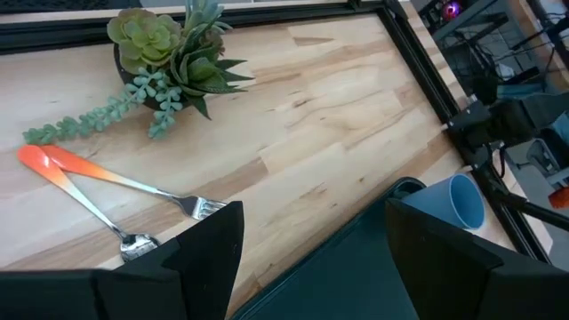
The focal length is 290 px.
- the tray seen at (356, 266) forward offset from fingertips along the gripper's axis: 9.4in
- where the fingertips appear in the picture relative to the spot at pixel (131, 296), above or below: above
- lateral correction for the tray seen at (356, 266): right
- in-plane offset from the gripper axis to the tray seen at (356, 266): right by 3.5in, down by 8.8in
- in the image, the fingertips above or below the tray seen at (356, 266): above
